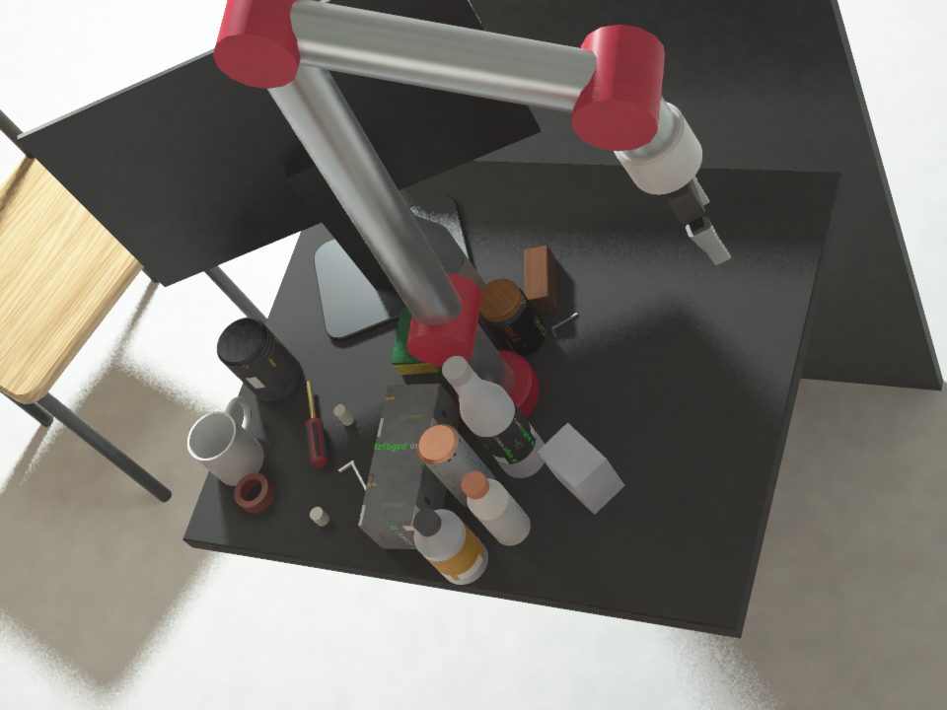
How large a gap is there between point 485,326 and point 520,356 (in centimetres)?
7.0

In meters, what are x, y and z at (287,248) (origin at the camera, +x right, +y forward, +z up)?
(-0.386, 3.380, 0.222)

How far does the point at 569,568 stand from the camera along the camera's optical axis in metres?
1.910

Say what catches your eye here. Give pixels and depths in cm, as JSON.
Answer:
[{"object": "bottle", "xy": [495, 420], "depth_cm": 187.8}, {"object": "jar", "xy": [512, 318], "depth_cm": 200.7}]

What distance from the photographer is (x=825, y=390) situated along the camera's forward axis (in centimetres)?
276.6

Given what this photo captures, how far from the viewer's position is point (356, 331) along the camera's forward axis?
2189 mm

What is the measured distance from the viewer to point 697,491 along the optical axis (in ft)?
6.224

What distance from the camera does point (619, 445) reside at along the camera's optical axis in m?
1.966

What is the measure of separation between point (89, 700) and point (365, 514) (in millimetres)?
1278

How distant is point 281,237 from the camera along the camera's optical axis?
6.968 feet

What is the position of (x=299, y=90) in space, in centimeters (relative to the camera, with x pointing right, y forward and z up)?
(-16.1, 150.3, 24.5)

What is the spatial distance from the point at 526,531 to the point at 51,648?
1484mm

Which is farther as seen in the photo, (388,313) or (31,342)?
(31,342)

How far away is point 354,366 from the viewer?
2173 mm

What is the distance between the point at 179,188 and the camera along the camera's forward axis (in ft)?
6.603

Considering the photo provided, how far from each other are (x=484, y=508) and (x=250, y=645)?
1196mm

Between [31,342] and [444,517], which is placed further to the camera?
[31,342]

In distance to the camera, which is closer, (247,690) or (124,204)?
(124,204)
